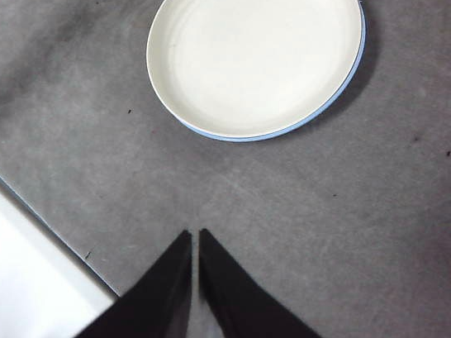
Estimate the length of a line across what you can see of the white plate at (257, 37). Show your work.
Real span ≈ 20.6 cm
Opposite edges: (147, 48), (362, 48)
Apparent span = 362 − 147 = 215 px
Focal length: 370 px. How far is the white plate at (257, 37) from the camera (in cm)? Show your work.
Distance = focal length × real span / apparent span = 370 × 20.6 / 215 = 35.5 cm
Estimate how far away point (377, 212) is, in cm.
29.0
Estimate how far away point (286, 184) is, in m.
0.324
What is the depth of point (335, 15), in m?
0.345
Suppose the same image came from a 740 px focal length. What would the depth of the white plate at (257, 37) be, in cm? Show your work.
Distance = focal length × real span / apparent span = 740 × 20.6 / 215 = 70.9 cm
